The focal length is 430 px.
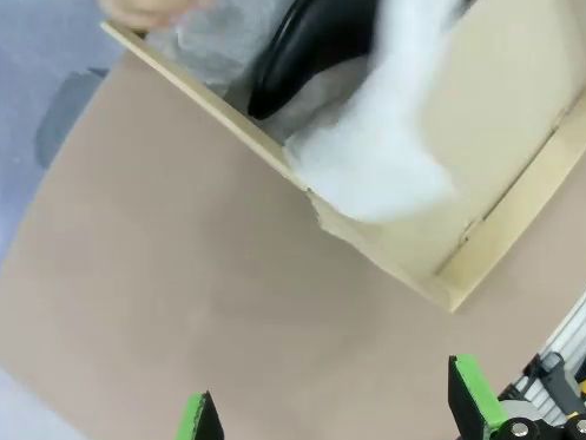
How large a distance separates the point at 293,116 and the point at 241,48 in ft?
0.251

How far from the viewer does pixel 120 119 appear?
1.371 feet

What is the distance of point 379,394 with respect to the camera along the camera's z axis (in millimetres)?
476

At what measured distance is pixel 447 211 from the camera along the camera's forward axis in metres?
0.437

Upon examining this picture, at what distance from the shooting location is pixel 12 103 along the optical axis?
1280 mm

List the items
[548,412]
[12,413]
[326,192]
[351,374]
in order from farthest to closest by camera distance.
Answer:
[12,413], [548,412], [351,374], [326,192]

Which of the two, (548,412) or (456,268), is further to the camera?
(548,412)

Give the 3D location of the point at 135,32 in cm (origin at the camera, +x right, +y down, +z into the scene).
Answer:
(-12.7, -15.3, 30.8)

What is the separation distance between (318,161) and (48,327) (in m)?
0.391

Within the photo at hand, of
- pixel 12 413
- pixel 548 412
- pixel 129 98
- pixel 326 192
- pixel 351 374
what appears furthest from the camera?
pixel 12 413

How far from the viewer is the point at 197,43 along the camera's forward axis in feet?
1.059

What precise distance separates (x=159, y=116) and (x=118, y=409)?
36.2 centimetres

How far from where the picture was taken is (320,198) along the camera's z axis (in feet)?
1.050

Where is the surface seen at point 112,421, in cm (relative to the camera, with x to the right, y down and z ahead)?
(-23.8, 25.9, 48.1)

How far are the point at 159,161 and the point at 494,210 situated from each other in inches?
14.39

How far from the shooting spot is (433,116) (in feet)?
1.301

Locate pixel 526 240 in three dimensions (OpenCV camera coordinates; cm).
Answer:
(27.0, 2.0, 44.6)

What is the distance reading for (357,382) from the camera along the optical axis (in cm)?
47.3

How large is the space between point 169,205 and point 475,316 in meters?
0.366

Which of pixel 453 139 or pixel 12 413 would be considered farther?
pixel 12 413

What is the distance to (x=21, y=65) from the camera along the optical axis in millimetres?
1258

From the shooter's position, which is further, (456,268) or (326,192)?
(456,268)

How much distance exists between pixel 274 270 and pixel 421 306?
0.555 ft
